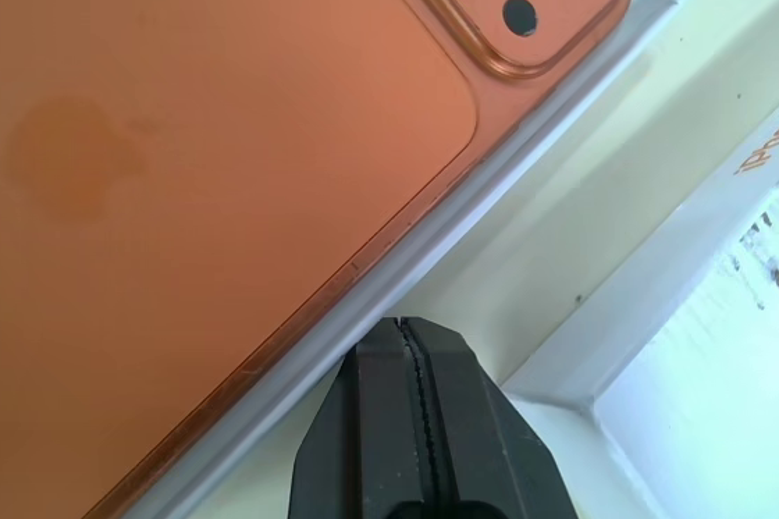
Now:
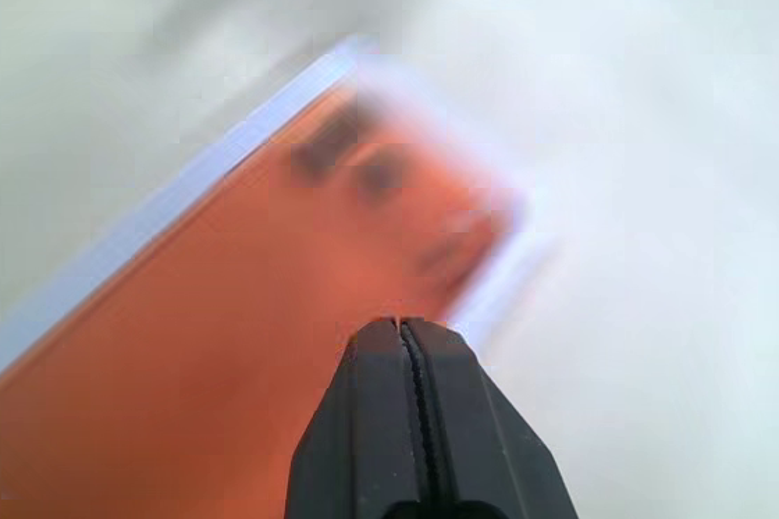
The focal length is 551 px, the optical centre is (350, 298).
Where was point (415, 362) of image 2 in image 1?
on the gripper
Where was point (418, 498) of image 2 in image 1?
on the gripper
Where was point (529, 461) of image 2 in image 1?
on the gripper
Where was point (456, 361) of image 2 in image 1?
on the gripper
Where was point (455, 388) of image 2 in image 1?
on the gripper
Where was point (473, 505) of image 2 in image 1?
on the gripper
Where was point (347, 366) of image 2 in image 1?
on the gripper
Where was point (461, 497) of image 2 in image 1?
on the gripper
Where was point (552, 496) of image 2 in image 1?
on the gripper
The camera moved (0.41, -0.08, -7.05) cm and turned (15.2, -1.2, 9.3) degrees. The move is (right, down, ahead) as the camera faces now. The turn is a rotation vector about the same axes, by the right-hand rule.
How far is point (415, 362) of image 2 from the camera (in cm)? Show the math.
In image 1: it moves with the camera, so can't triangulate
Depth by eye ≈ 7.6 cm
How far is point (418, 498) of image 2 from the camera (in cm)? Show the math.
In image 1: it moves with the camera, so can't triangulate
Depth by eye ≈ 5.8 cm
